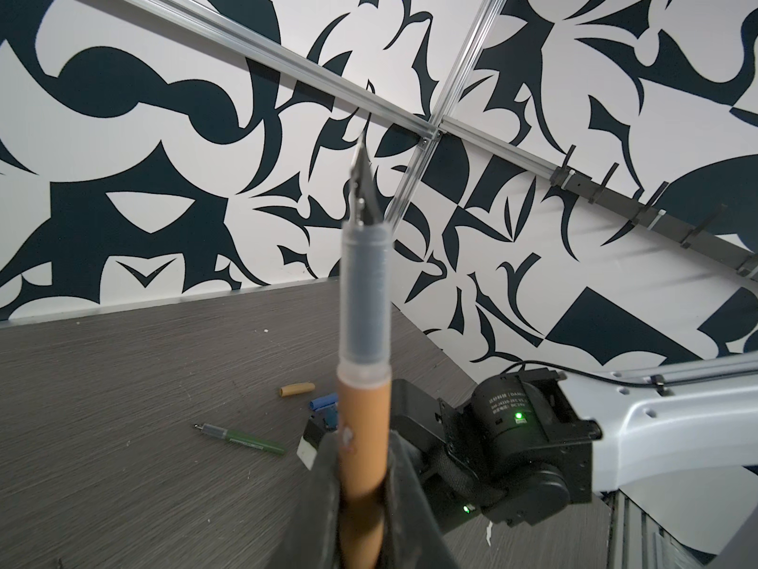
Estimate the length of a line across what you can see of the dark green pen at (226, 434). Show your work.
Real size ≈ 12.0 cm
Endpoints: (194, 426), (286, 450)
Size in pixels = √((286 - 194)² + (450 - 426)²) = 95 px
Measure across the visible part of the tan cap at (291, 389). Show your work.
Real size ≈ 5.8 cm
Endpoints: (279, 392), (314, 385)
Size in pixels = √((314 - 279)² + (392 - 385)²) = 36 px
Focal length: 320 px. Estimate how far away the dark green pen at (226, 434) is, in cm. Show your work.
Distance from the camera = focal length · real size / size in pixels = 320 · 12.0 / 95 = 40.4 cm
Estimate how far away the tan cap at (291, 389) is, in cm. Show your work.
Distance from the camera = focal length · real size / size in pixels = 320 · 5.8 / 36 = 51.6 cm
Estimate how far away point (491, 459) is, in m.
0.23
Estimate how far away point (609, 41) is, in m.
0.60
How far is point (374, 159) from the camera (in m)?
0.77
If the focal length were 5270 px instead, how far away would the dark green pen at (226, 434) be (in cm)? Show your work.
Distance from the camera = focal length · real size / size in pixels = 5270 · 12.0 / 95 = 665.7 cm
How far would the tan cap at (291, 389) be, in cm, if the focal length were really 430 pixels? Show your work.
Distance from the camera = focal length · real size / size in pixels = 430 · 5.8 / 36 = 69.3 cm
